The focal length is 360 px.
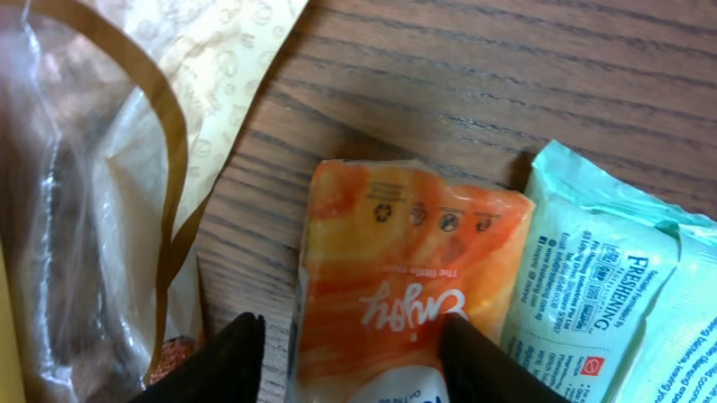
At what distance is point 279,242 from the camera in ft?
0.377

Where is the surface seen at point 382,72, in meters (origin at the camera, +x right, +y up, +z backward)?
(0.008, 0.038, -0.106)

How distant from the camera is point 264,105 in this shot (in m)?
0.110

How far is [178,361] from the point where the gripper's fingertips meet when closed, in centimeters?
5.2

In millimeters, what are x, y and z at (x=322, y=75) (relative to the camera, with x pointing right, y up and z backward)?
(-10, 37, -108)

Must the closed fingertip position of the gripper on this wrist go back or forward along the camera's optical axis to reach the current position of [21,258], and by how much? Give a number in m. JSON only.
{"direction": "back", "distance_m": 0.018}

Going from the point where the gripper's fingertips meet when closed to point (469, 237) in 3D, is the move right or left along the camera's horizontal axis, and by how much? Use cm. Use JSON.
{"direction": "right", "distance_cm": 2.6}

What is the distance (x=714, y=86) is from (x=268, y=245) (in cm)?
13.6

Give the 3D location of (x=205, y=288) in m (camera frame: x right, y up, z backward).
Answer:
(-0.049, -0.029, -0.119)

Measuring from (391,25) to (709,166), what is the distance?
0.099 meters

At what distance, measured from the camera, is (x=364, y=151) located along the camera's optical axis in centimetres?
11.0

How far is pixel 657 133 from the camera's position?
0.102m

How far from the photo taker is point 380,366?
84mm

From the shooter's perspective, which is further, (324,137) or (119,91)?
(324,137)

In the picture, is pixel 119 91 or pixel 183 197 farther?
pixel 183 197

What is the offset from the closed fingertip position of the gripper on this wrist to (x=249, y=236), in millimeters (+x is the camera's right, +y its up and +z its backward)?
(-33, 23, -21)

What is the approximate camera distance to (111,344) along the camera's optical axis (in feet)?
0.299

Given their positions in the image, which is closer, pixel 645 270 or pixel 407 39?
pixel 645 270

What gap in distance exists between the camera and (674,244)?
79mm

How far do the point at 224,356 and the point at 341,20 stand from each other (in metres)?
0.092

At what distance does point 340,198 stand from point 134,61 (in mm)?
56

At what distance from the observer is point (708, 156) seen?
0.334 ft

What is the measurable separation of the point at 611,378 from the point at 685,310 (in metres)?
0.023

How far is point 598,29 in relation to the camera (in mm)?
100
